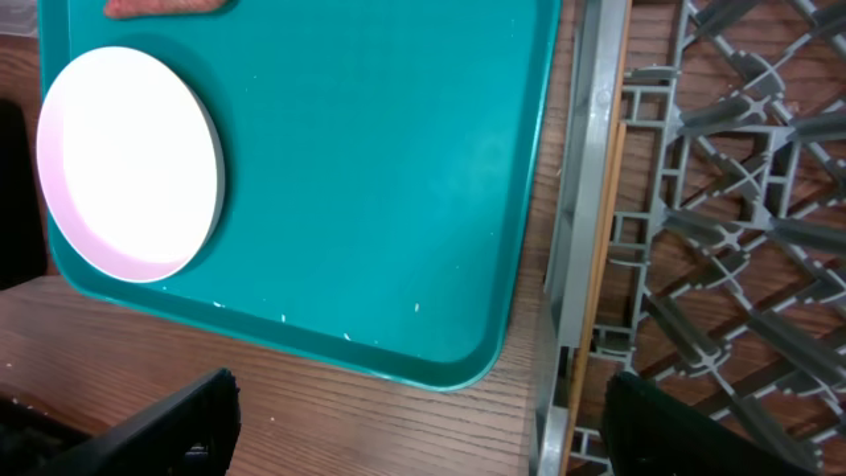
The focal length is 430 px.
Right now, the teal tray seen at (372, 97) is 24.4cm from the gripper tips.
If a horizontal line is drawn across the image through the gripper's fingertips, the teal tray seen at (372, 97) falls above it.
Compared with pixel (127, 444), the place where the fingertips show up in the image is higher.
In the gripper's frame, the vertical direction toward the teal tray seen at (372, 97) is up.
